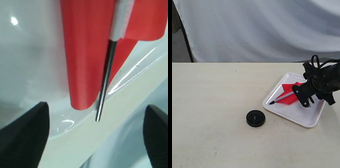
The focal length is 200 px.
1. In the left-right direction, how far is the white tray near (x=4, y=60) from the fingers? [metres] Count left as positive.
0.048
2. How far vertically does the white tray near (x=4, y=60) sit from the gripper's forward line, in the gripper's own frame? [metres] Count down as positive.
-0.041
